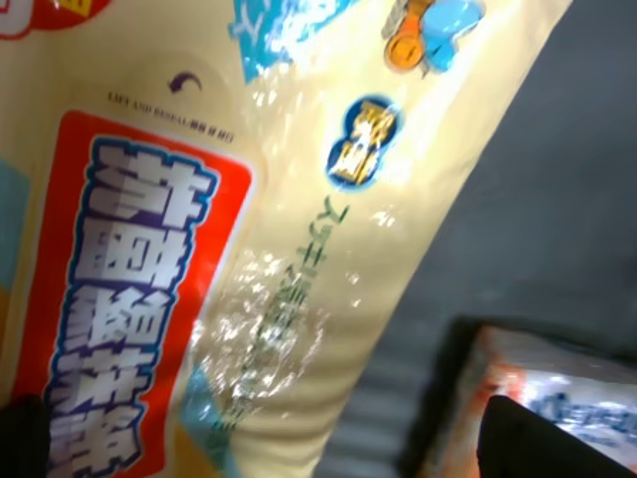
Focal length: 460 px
> Tell me if the orange packet located at (568, 413) is further right than the fingers. (yes/no)
Yes
> Please tell me the depth of the orange packet located at (568, 413) as seen from the camera.
About 0.128 m
